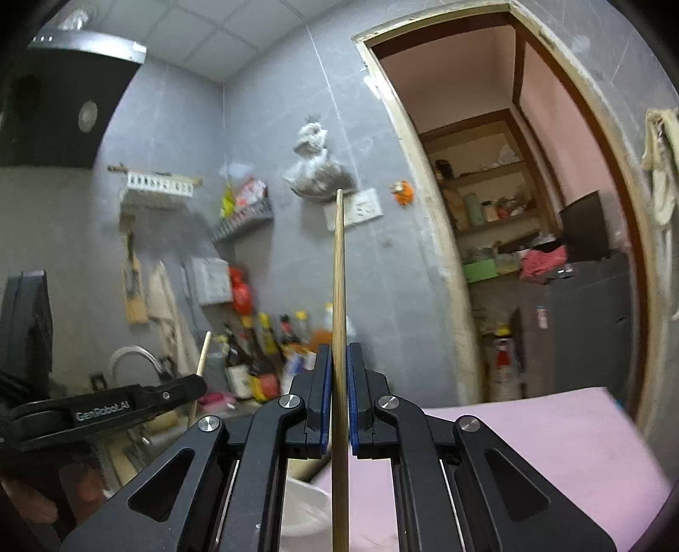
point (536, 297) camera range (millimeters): 898
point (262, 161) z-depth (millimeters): 931
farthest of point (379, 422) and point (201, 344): point (201, 344)
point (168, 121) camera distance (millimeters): 778
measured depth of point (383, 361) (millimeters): 740
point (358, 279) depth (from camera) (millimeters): 765
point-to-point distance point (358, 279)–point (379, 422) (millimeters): 696
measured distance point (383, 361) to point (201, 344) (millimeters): 606
